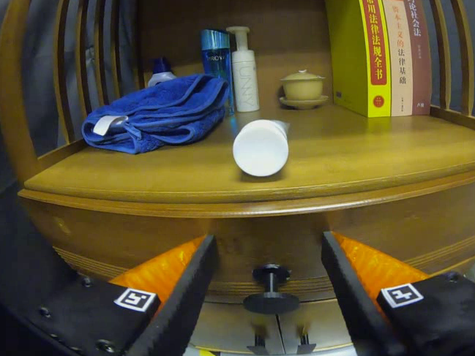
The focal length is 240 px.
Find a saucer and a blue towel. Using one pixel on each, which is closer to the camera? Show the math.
Saucer: pixel (304, 104), depth ≈ 40.0 cm
Blue towel: pixel (173, 110), depth ≈ 24.4 cm
Compare the depths: 24.4 < 40.0
Closer to the camera: blue towel
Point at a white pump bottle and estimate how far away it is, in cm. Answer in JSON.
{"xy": [242, 56], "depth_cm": 40.4}
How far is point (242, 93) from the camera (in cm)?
42.6
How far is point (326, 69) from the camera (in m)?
0.455
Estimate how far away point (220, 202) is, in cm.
14.8
